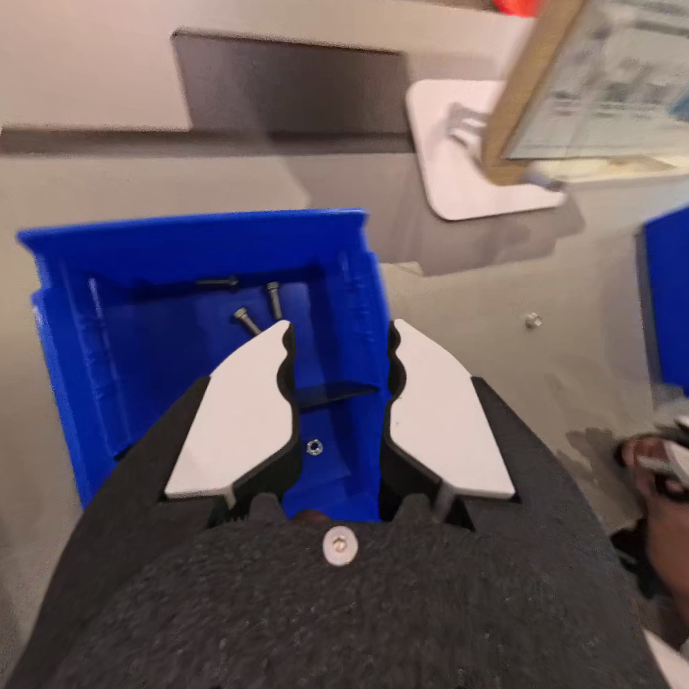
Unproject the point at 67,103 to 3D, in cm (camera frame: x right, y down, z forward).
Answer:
(-23.9, -20.8, 25.0)

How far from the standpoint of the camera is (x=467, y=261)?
0.37 metres

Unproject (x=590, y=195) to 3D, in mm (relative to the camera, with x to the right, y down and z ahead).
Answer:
(367, -222, 431)

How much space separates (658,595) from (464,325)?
701mm

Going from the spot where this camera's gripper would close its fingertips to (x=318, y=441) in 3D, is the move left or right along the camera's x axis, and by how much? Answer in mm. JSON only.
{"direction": "left", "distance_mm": 26}

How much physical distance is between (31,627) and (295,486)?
235mm

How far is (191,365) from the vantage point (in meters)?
0.27

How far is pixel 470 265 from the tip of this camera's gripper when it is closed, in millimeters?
293

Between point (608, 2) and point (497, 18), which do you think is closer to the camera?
point (608, 2)

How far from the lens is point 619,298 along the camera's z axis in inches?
17.67

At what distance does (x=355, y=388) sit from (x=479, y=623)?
0.22 metres

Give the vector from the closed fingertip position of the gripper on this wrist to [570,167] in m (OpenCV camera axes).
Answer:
(0.185, -0.135, 0.092)

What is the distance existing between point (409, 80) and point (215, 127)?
0.781 feet

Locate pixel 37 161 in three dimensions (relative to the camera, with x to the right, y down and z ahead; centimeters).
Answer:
(-25.9, -15.4, 24.3)

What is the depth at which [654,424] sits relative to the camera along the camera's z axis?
47.2cm

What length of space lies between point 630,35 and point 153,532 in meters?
0.32

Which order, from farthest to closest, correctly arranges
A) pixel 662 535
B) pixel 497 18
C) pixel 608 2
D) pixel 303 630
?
pixel 662 535, pixel 497 18, pixel 608 2, pixel 303 630

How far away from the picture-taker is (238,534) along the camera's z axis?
5.0 cm

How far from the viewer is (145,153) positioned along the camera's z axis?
267mm

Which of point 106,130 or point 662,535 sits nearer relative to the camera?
point 106,130

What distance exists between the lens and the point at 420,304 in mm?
349

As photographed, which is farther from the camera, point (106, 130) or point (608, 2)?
point (106, 130)

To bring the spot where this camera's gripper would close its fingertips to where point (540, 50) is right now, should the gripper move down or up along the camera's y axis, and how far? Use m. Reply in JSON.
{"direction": "up", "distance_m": 0.157}

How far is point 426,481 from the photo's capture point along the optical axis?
65 mm

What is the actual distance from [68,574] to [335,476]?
289mm

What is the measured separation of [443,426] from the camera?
0.07 meters

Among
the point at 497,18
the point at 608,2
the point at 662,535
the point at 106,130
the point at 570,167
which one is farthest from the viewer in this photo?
the point at 662,535
